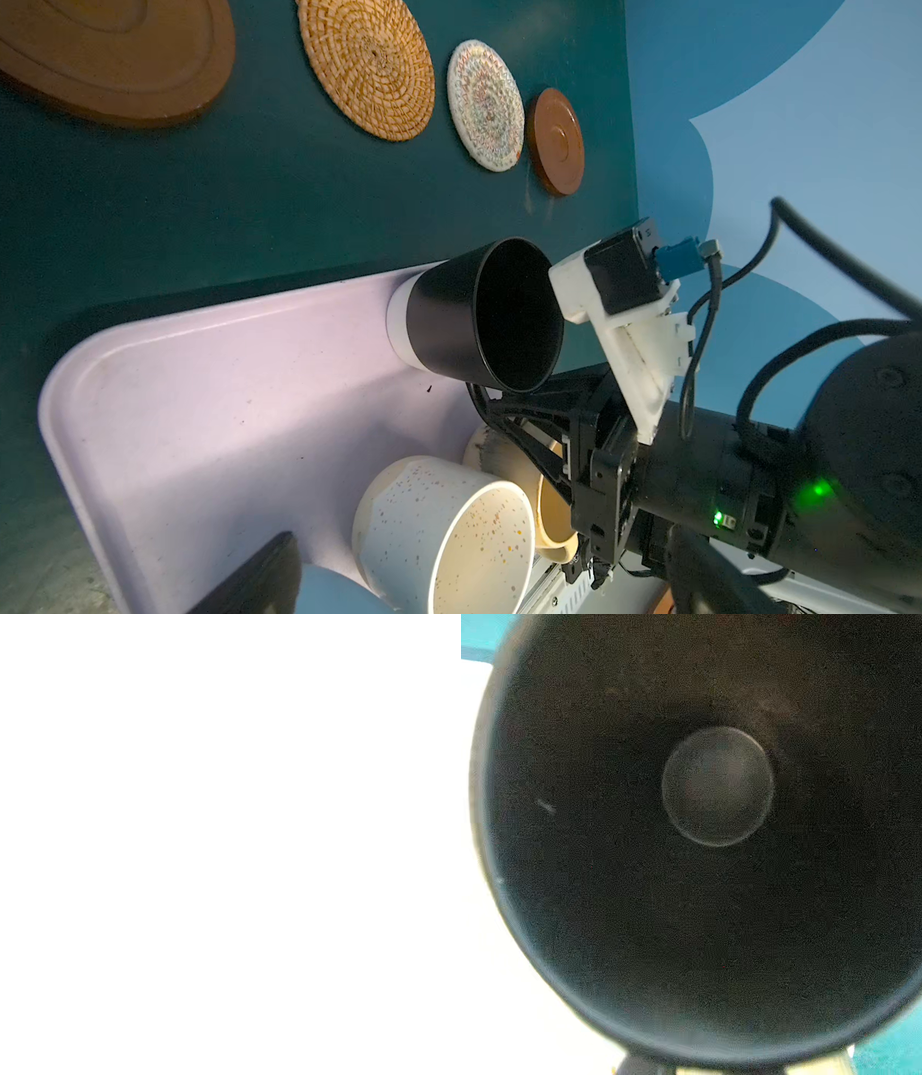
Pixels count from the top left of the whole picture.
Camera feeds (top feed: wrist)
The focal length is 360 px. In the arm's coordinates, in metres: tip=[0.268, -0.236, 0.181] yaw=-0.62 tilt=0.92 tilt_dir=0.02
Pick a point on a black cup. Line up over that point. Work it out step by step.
Black cup: pixel (464, 318)
Going straight down, the gripper lands at: (263, 438)
Offset right in the picture ≈ 0.074 m
Offset up in the picture ≈ 0.063 m
Picture right, in the arm's axes = (cos(yaw), sin(yaw)) = (cos(-0.62), sin(-0.62)) = (0.814, -0.581)
Picture up, in the arm's axes = (-sin(yaw), cos(yaw)) = (0.581, 0.814)
Move = offset right × picture right + offset up × picture up = 0.074 × (0.814, -0.581) + 0.063 × (0.581, 0.814) = (0.097, 0.008) m
New position = tip + move = (0.268, -0.236) + (0.097, 0.008) = (0.365, -0.228) m
Distance to move = √(0.097² + 0.008²) = 0.097 m
Lined up before moving (within 0.02 m)? 0.097 ≥ 0.02, so no
